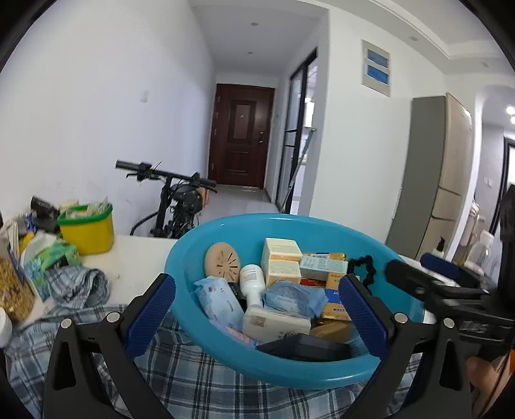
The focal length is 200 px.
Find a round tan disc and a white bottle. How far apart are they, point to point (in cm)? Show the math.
Round tan disc: at (222, 260), depth ≈ 30.5 cm
White bottle: at (253, 284), depth ≈ 27.8 cm
Offset in the image plane ≈ 5.7 cm
Depth offset = 30.5 - 27.8 = 2.7 cm
Straight-line distance = √(offset in the image plane² + depth offset²) = √(5.7² + 2.7²) = 6.3 cm
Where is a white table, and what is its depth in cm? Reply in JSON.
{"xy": [141, 258], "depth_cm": 35.5}
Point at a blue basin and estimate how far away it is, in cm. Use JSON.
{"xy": [289, 364], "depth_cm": 10.5}
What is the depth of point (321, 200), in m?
1.528
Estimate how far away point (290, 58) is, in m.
2.378
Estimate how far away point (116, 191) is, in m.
0.874
